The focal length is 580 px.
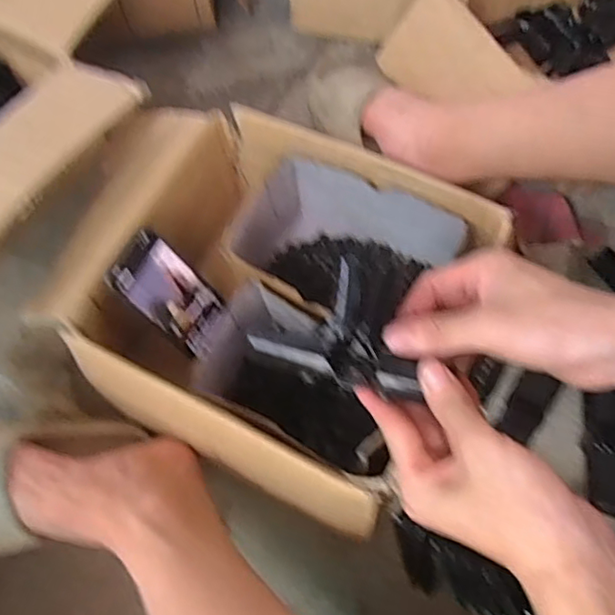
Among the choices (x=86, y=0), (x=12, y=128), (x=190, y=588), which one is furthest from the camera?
(x=86, y=0)

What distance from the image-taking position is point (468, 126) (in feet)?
1.91

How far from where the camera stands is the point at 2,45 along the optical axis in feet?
2.49

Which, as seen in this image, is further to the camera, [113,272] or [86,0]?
[86,0]

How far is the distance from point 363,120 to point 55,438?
47.0 cm

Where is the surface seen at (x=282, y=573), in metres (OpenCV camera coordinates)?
(-0.023, 0.241, 0.522)

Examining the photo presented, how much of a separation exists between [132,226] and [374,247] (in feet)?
0.88

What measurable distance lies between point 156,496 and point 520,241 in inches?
18.02

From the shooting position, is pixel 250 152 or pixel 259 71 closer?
pixel 250 152

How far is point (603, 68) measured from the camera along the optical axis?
0.52 metres

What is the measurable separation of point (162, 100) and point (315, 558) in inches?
25.34

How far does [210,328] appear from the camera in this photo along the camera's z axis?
61.3 cm

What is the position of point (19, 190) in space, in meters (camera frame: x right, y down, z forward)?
(-0.271, -0.110, 0.543)

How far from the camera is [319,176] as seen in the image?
61.1cm

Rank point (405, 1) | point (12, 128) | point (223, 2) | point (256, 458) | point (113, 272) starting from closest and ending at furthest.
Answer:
point (256, 458)
point (113, 272)
point (12, 128)
point (405, 1)
point (223, 2)

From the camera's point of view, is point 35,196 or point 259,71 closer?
point 35,196

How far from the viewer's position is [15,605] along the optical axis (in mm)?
514

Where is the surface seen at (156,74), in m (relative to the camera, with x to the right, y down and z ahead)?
(-0.219, -0.340, 0.840)

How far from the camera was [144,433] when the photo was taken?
1.834 ft

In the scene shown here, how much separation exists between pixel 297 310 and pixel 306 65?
1.531 ft

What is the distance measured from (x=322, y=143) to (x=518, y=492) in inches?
16.21

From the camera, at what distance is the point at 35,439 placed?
48.2 centimetres

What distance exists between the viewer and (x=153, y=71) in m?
0.84
